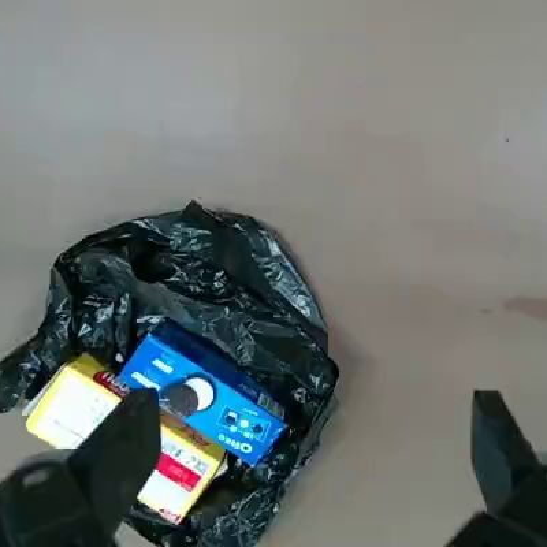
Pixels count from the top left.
Which way is the black bag at pixel [220, 282] from the fingertips, left or right, and how far? [mm] Answer in JSON. Count left as positive.
=> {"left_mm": 118}
How far forward until the jaws are level with the black bag at pixel [220, 282]? [mm] Answer in JSON.
=> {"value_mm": 347}
